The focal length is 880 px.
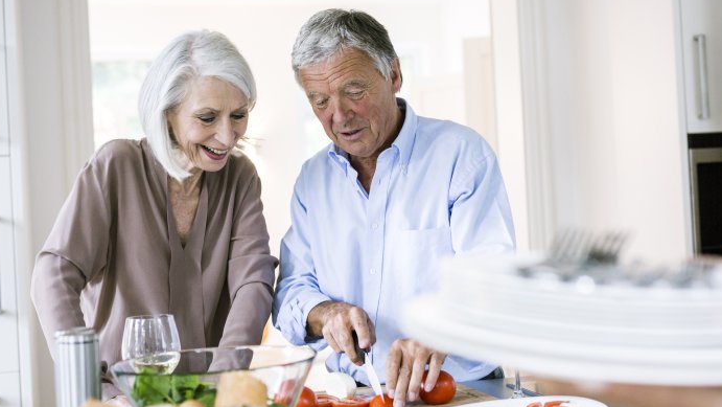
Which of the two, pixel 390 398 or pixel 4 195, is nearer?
pixel 390 398

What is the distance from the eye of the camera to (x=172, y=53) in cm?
205

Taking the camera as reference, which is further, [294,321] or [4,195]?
[4,195]

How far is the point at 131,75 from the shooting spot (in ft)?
26.6

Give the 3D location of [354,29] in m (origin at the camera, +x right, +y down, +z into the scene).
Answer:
(-0.01, -0.40, 2.04)

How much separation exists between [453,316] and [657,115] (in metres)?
2.81

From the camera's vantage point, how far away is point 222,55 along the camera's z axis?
2055 millimetres

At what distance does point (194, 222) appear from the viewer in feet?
6.97

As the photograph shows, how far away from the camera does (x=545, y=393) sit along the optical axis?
6.25ft

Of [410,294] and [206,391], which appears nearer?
[206,391]

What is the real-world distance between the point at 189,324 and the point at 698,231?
199cm

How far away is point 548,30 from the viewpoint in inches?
157

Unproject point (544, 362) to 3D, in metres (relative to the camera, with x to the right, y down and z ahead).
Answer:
(0.13, 0.11, 0.64)

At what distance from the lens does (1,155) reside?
3.08 m

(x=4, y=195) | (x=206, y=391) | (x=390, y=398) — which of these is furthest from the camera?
(x=4, y=195)

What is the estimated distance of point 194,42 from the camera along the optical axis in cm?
207

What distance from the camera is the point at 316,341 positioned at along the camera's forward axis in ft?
6.72

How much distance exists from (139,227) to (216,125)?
30 centimetres

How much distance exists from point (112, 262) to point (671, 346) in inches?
66.4

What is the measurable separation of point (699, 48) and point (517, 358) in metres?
2.82

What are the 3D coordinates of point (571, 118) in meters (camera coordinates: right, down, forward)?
(0.95, -0.38, 3.99)

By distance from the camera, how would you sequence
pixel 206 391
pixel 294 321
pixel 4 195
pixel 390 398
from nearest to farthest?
pixel 206 391 < pixel 390 398 < pixel 294 321 < pixel 4 195

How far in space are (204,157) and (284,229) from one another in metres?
6.16
